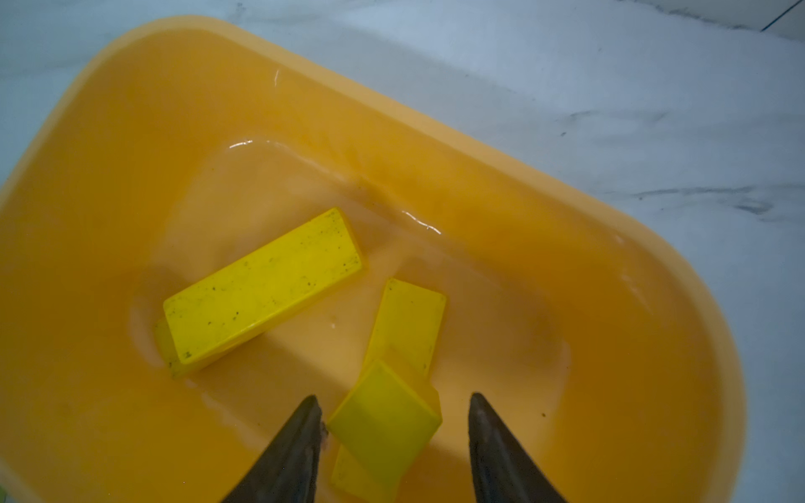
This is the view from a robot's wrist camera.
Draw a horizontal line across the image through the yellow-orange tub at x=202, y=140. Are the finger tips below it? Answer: Yes
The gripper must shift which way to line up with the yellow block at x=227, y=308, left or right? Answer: Left
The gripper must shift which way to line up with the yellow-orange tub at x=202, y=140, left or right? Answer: Left
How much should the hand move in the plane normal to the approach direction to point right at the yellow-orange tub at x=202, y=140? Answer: Left 10.4 centimeters, up 6.9 centimeters
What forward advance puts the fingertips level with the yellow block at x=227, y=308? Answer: 3.9 centimeters
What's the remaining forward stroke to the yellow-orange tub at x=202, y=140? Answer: 9.9 centimeters
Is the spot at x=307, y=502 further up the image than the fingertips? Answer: No
